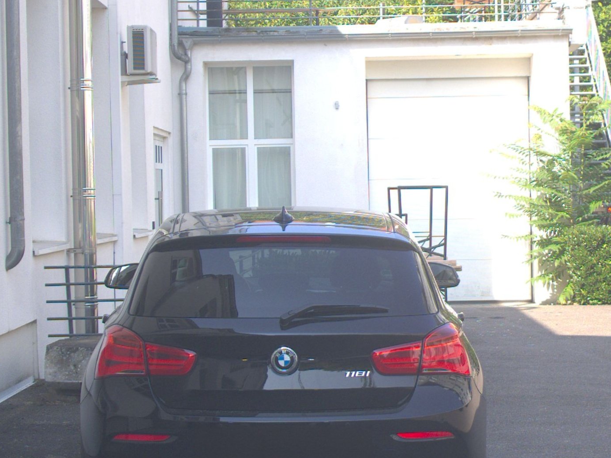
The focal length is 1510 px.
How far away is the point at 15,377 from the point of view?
11.1 m

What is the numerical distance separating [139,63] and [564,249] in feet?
23.9

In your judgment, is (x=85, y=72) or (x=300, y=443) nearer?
(x=300, y=443)

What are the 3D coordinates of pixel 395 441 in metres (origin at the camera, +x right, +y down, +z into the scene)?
(0.36, 0.84, 6.01)

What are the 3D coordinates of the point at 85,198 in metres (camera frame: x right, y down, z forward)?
(-1.96, -0.27, 13.54)

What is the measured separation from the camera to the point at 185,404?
604cm

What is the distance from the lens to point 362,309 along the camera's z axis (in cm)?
601

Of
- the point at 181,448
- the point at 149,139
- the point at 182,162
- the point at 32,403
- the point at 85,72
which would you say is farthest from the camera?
the point at 182,162

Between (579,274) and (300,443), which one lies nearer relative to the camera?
(300,443)

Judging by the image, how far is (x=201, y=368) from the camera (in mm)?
6010

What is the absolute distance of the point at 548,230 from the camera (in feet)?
73.5

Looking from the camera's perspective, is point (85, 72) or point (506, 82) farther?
point (506, 82)

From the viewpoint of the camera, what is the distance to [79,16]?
13630mm

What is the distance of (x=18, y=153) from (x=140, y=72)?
19.3 feet

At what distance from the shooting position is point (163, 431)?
5978 millimetres

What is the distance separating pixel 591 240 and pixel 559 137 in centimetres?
233

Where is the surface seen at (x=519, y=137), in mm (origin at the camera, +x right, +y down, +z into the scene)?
(3199, -1359, 22583)

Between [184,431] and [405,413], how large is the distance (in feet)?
2.88

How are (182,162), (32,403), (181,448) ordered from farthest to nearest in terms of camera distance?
(182,162)
(32,403)
(181,448)

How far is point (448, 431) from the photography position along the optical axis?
6006 mm

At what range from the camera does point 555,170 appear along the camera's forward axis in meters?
21.8

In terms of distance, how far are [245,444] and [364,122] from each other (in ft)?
53.2

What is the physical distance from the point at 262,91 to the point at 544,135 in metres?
4.21
